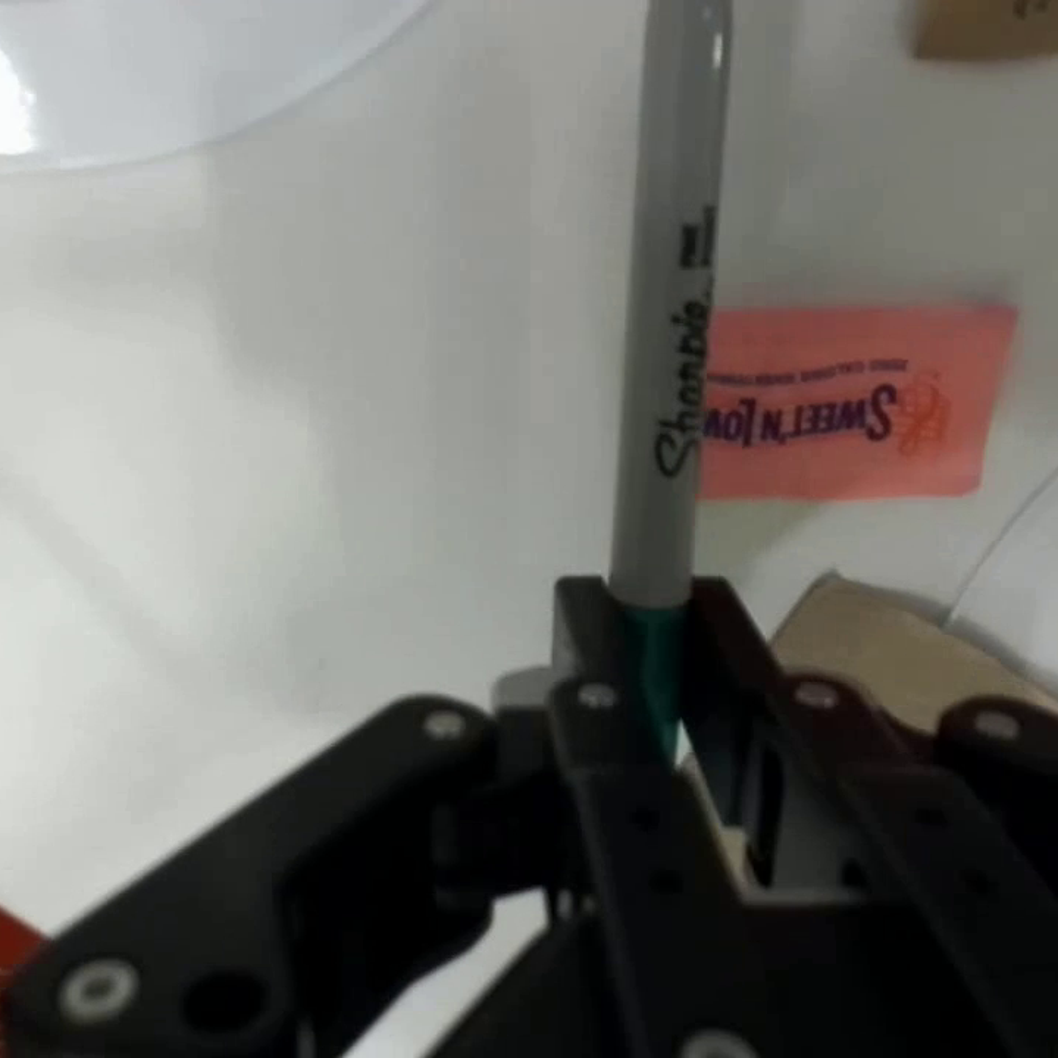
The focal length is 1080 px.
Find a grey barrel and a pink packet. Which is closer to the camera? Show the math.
Grey barrel: at (672, 338), depth ~ 14.8 cm
Pink packet: at (848, 404), depth ~ 18.5 cm
Depths: 14.8 < 18.5
Answer: grey barrel
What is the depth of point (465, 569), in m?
0.197
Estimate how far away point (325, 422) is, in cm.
18.5
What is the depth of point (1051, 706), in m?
0.204
